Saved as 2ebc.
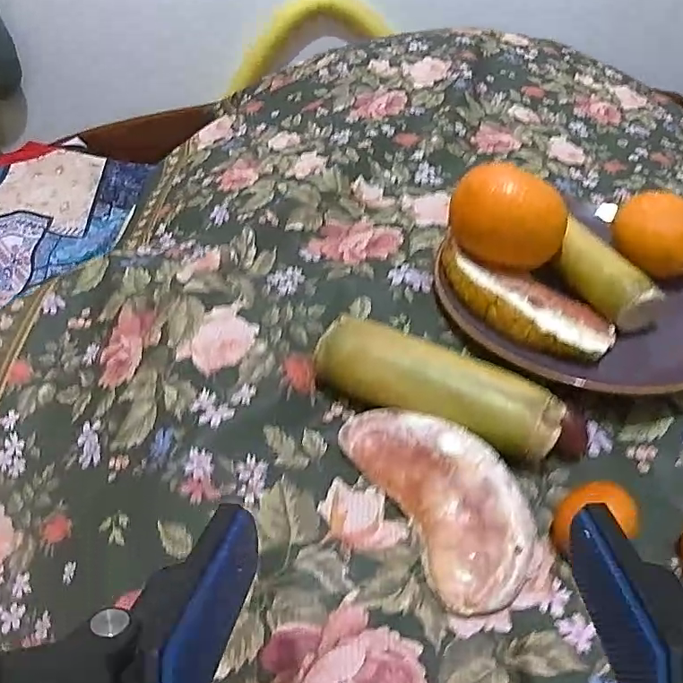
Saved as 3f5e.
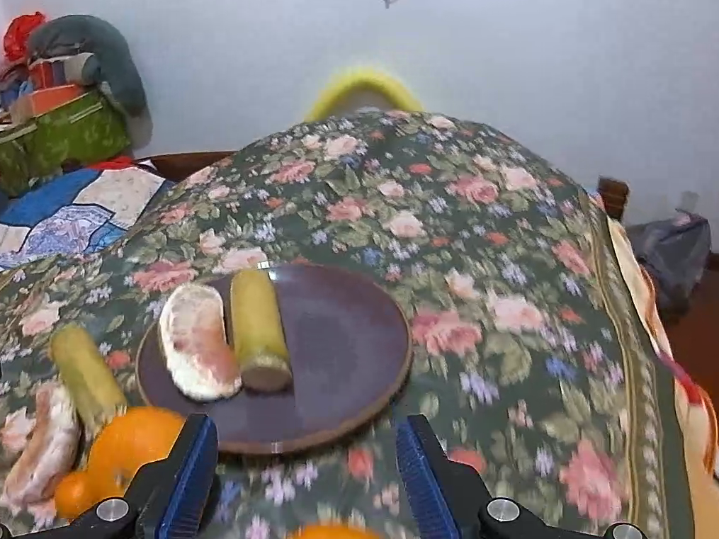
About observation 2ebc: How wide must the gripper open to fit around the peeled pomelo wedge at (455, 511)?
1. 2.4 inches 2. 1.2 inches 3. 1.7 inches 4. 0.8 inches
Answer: 3.
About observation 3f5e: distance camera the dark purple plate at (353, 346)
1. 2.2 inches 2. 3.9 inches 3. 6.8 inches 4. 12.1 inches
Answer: 4.
